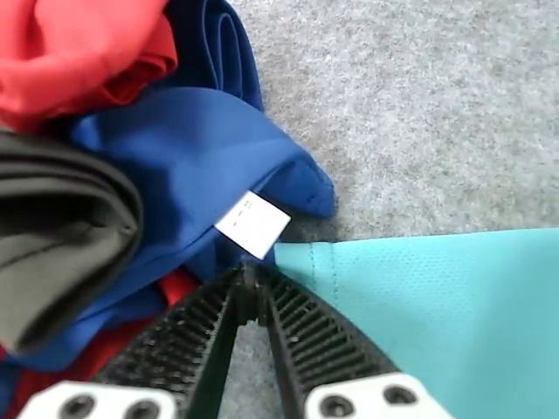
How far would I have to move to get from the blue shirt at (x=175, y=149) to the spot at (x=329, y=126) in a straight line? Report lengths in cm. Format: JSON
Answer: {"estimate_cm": 7.4}
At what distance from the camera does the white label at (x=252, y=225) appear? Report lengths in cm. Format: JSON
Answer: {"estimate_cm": 10.8}
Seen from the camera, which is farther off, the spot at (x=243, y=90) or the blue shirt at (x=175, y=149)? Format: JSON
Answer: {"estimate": "spot at (x=243, y=90)"}
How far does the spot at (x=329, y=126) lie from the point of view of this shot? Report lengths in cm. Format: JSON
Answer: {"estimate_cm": 16.4}
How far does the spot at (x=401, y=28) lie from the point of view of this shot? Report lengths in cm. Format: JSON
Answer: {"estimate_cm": 17.9}
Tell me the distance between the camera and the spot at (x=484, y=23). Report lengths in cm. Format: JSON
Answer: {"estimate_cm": 17.5}
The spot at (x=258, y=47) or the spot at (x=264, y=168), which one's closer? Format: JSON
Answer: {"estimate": "spot at (x=264, y=168)"}
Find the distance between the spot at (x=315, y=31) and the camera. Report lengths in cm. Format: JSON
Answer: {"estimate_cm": 18.4}
